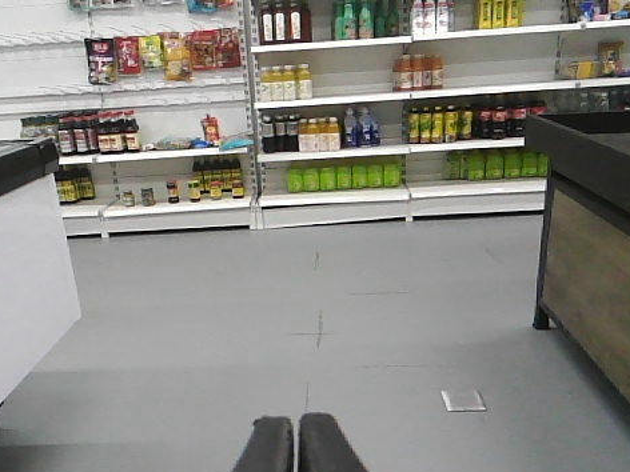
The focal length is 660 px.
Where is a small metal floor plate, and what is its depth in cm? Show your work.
Pixel: (458, 400)
Edges: (443, 400), (482, 400)
Span in the image = 482 − 443 = 39 px
True span ≈ 11.3 cm
Distance = focal length × true span / span in the image = 660 × 11.3 / 39 = 191.2 cm
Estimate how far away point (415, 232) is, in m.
3.682
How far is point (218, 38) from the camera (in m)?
3.955
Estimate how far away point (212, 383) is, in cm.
218.5
